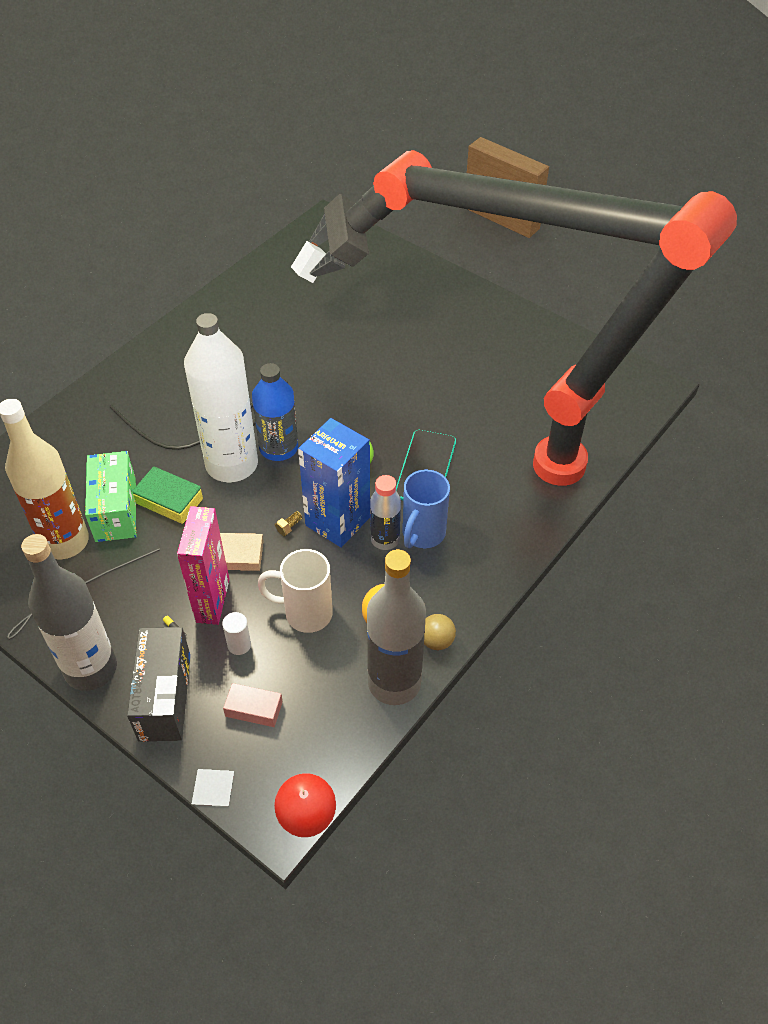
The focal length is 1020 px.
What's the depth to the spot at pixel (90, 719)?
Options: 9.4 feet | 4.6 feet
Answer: 4.6 feet
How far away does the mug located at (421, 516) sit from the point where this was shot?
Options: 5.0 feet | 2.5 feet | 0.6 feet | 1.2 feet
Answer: 5.0 feet
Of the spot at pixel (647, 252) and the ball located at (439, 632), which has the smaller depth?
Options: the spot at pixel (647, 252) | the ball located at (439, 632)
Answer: the ball located at (439, 632)
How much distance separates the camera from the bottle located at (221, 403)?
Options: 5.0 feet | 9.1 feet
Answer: 5.0 feet
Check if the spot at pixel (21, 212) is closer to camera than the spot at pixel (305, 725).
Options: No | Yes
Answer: No
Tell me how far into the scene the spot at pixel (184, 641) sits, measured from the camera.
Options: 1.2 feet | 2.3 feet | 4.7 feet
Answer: 4.7 feet
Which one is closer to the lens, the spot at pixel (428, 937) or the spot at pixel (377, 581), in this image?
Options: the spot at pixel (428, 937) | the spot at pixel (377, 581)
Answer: the spot at pixel (377, 581)
